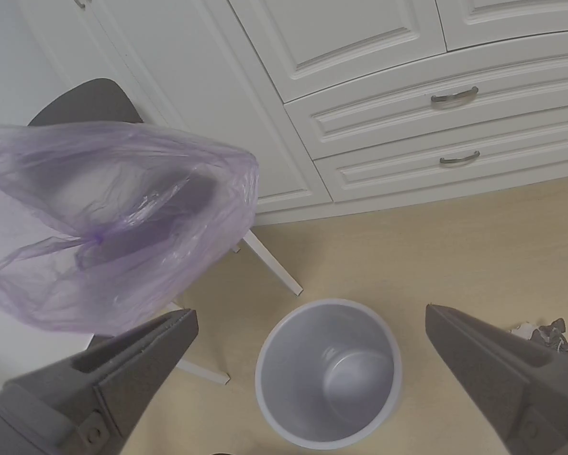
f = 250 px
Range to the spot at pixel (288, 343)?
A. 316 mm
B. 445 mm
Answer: B
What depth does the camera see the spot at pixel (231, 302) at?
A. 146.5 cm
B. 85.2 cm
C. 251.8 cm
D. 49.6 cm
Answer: B
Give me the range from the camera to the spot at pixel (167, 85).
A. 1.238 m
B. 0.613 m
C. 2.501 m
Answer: B
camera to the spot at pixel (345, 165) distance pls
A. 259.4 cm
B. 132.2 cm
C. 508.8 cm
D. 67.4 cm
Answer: D
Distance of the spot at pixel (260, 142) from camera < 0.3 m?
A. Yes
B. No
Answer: B
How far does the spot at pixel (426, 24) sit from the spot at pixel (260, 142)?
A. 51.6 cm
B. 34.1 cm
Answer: A
